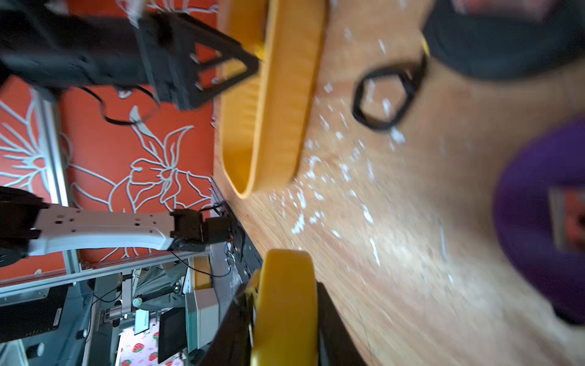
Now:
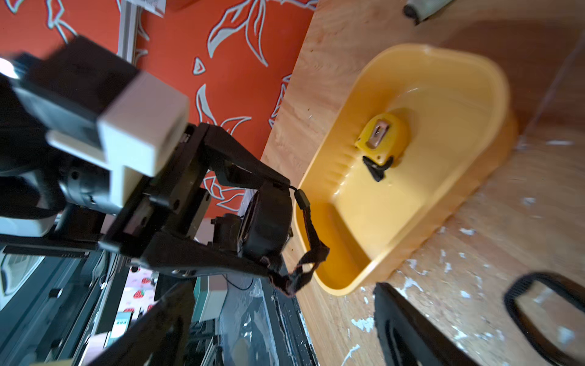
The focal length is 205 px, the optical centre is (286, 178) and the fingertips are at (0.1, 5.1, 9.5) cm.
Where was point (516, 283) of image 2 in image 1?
[356, 93]
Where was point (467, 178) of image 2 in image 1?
[292, 33]
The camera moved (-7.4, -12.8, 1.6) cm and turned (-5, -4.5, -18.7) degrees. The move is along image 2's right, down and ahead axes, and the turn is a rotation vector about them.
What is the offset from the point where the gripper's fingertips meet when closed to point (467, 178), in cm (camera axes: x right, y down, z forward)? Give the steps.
In image 1: (292, 33)
Lens distortion: small
Without the rotation = (292, 33) rotated by (5, 4.5, 18.7) degrees = (362, 16)
Shift in y = 16 - 178 = -162 px
Pixels from centre = 16 - 178 = -162 px
Depth = (focal length × move down - pixels from centre × move ahead) / shift = (205 × (-12.8) - (-162) × 1.6) / (-162) = (-2624 - (-259.2)) / (-162) = -2364.8 / (-162) = 14.6 cm
Right of the camera = (x - centre x) × depth / focal length = (467 - 286) × 14.6 / 205 = 12.9 cm
Down from the camera = (y - centre y) × depth / focal length = (178 - 178) × 14.6 / 205 = 0.0 cm
Offset = (right, down, depth) - fingertips = (12.9, 0.0, 14.6) - (0.1, 5.1, 9.5) = (12.8, -5.1, 5.1) cm
Would the fingertips close on that exact spot? no
